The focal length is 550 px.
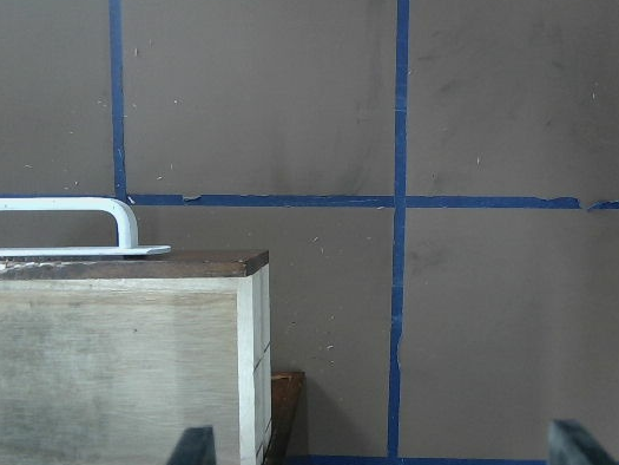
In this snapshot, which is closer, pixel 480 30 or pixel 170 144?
pixel 480 30

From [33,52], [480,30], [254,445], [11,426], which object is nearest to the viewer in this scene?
[254,445]

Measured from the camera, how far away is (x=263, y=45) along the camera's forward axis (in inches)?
18.11

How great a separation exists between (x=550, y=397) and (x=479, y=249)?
0.487ft

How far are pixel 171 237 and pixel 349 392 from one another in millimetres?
209

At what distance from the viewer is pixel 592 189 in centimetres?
45.2

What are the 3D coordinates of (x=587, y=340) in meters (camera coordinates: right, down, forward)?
(0.243, 0.095, 0.466)

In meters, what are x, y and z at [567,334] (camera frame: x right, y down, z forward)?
(0.226, 0.089, 0.467)

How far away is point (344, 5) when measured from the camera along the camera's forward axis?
45.1cm

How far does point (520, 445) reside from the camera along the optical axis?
48.2cm

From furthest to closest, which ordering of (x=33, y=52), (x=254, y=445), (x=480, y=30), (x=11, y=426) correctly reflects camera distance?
1. (x=33, y=52)
2. (x=480, y=30)
3. (x=11, y=426)
4. (x=254, y=445)

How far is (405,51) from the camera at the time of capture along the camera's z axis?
451 mm

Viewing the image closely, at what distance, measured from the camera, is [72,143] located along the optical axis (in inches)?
19.01

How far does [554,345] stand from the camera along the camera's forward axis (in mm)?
469

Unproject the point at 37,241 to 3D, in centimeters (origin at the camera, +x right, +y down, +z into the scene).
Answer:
(-24.0, 0.8, 49.6)

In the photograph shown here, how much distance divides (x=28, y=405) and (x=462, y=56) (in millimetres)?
416

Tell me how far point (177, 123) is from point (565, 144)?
328 mm

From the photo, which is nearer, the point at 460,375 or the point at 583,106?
the point at 583,106

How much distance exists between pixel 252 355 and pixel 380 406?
21.6cm

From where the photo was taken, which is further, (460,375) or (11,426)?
(460,375)

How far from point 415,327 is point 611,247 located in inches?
7.11

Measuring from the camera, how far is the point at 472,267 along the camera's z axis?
1.533 ft

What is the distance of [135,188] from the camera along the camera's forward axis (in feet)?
1.585
